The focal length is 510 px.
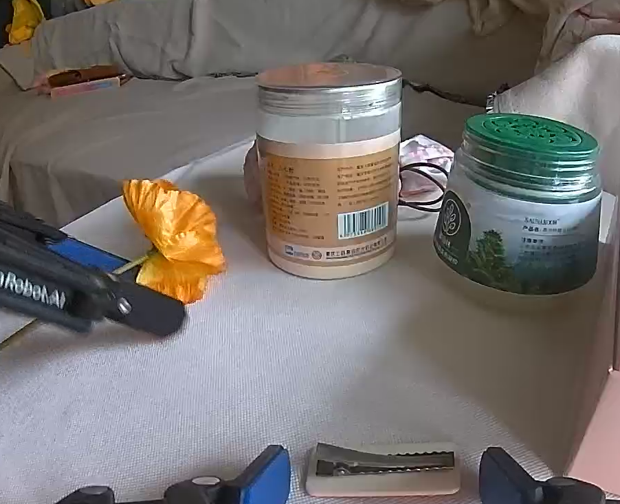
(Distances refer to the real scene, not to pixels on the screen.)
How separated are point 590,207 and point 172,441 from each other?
19.9cm

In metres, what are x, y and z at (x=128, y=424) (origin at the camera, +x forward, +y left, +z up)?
(0.184, 0.073, -0.064)

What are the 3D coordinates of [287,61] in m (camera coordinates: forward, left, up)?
(1.192, 0.064, 0.463)

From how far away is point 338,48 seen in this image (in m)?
1.099

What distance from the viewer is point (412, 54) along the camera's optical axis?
99.8 cm

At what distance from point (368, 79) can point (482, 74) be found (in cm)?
79.9

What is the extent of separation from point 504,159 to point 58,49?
2.092 m

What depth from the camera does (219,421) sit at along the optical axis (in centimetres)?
18.3

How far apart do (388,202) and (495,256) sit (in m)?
0.064

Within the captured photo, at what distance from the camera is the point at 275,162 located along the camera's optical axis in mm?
247

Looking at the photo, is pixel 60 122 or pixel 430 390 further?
pixel 60 122

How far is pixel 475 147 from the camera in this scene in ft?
0.725

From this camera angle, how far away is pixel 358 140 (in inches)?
9.12

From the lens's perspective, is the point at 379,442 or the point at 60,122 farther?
the point at 60,122

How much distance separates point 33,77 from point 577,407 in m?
2.238

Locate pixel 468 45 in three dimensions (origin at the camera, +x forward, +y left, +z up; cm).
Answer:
(92.1, -29.3, 41.7)

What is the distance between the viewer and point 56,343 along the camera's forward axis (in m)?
0.234

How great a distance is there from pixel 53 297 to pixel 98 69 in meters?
1.530

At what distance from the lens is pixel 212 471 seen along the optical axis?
0.163 meters

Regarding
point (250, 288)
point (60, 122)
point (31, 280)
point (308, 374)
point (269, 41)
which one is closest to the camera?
point (31, 280)

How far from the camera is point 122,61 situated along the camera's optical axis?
1549 mm

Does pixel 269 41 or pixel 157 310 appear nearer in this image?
pixel 157 310

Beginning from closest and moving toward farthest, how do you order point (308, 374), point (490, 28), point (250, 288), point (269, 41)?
point (308, 374) → point (250, 288) → point (490, 28) → point (269, 41)
